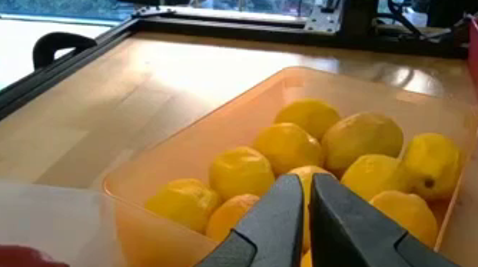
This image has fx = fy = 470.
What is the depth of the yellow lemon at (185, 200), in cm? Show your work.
Real size ≈ 3.5 cm
Opposite edges: (161, 188), (211, 213)
Size in pixels = sqrt((211 - 161)^2 + (213 - 188)^2) = 56 px
Depth = focal length * real size / size in pixels = 470 * 3.5 / 56 = 29.4 cm
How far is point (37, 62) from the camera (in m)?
0.610
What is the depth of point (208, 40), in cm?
74.0
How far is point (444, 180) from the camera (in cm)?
34.4
